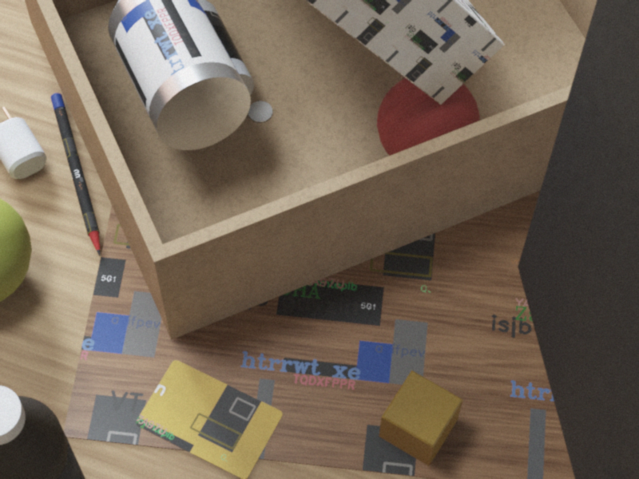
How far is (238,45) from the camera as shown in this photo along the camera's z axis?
107.8cm

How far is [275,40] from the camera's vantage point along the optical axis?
1080mm

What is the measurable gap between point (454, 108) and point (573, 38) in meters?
0.168

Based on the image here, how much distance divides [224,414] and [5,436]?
0.214m

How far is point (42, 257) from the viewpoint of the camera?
3.263 ft

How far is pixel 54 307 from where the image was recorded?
97.6 centimetres

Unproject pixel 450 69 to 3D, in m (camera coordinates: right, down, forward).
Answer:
(0.090, -0.116, 0.942)

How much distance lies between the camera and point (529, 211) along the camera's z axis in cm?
101.3

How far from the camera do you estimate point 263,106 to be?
3.441ft

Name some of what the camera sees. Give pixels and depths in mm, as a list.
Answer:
- charger (20, 148): 1008 mm
- block (420, 417): 896 mm

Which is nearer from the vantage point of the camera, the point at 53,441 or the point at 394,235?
the point at 53,441

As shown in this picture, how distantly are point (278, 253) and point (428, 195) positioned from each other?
0.113 m

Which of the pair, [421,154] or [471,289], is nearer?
[421,154]

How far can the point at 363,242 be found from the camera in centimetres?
96.5

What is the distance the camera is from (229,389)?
3.102 feet

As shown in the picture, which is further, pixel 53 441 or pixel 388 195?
pixel 388 195

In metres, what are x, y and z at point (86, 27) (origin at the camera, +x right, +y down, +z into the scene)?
(-0.183, -0.167, 1.085)

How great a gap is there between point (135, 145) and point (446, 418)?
320 millimetres
